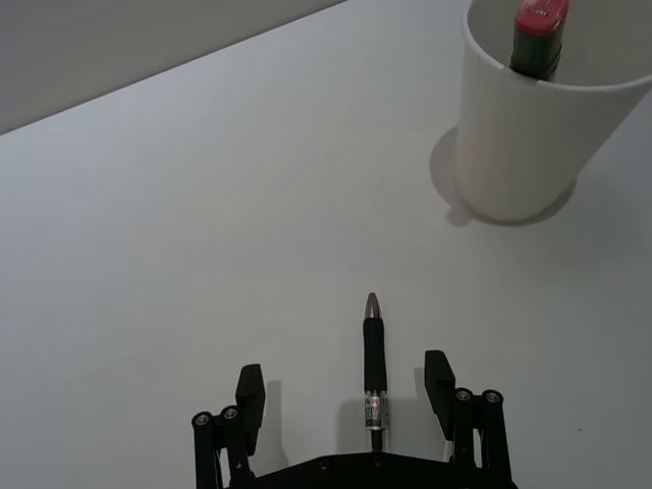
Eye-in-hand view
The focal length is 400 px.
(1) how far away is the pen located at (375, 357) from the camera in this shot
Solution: 20.4 cm.
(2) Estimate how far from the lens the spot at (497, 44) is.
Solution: 20.1 cm.
